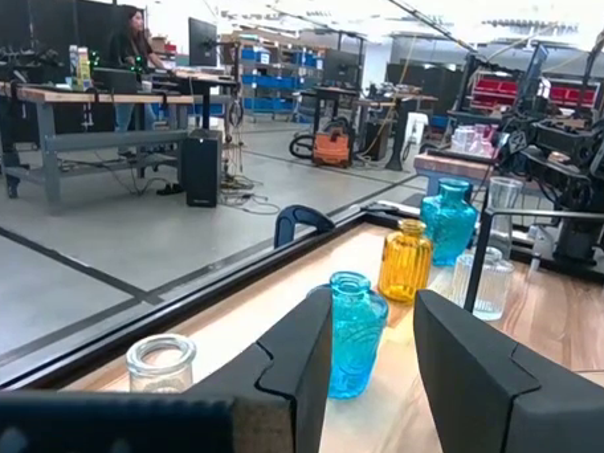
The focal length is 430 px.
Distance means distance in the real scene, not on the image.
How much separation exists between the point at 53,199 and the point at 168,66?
1.716 meters

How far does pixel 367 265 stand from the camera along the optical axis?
0.628 metres

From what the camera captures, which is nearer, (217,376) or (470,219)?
(217,376)

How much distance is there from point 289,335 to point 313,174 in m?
5.165

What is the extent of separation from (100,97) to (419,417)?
3.283 metres

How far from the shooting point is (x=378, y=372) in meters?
0.391

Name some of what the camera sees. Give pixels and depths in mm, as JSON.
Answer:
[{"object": "teal vase", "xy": [354, 335], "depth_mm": 333}]

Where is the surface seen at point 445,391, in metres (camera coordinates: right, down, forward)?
(0.028, 0.032, 0.080)

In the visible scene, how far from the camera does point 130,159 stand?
383.1cm

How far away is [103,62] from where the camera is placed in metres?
3.864

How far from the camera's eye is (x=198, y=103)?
471.0 centimetres

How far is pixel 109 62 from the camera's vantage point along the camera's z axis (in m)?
3.871

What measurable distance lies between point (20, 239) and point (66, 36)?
6.645ft

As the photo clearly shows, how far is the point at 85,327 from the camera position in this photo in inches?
76.45

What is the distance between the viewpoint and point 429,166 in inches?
70.06

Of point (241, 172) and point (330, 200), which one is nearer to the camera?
point (330, 200)

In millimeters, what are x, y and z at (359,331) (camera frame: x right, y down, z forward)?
(46, 83, 333)

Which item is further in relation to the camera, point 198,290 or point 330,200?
point 330,200
